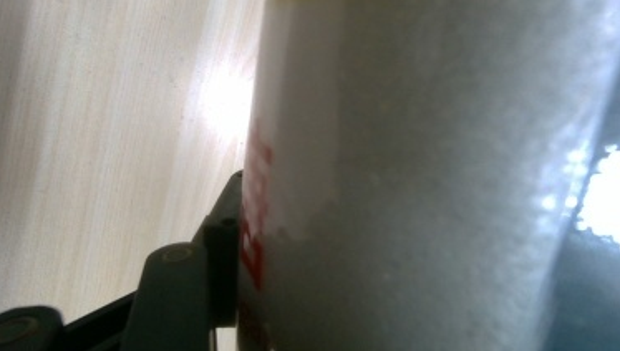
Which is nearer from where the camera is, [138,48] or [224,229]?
[224,229]

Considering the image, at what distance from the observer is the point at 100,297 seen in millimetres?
201

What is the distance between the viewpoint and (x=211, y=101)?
0.25 meters

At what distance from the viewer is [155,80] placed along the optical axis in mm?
196

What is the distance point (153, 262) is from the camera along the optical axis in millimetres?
76

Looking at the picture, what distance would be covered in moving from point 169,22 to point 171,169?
0.286 ft

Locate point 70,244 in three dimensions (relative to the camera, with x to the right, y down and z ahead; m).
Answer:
(-0.117, 0.034, 0.174)

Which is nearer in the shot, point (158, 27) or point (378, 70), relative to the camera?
point (378, 70)

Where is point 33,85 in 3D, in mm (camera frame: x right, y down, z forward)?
(-110, -36, 141)

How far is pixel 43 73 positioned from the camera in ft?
0.47

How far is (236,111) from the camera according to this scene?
27.9 centimetres

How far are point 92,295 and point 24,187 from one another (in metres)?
0.08

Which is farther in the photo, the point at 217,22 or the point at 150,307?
the point at 217,22

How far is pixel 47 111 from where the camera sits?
148mm

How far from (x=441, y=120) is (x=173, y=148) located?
20.2cm

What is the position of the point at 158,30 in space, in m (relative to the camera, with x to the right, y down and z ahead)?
(-0.081, -0.077, 0.189)

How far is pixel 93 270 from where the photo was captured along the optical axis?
0.19 m

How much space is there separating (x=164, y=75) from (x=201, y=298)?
0.553 feet

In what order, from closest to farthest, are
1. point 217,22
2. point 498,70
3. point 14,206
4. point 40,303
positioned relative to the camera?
1. point 498,70
2. point 14,206
3. point 40,303
4. point 217,22

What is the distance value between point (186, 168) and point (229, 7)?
0.367 ft

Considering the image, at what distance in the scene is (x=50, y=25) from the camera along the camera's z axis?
0.460 feet

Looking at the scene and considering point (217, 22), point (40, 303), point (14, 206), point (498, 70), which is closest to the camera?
point (498, 70)

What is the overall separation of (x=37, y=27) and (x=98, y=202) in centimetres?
8.6
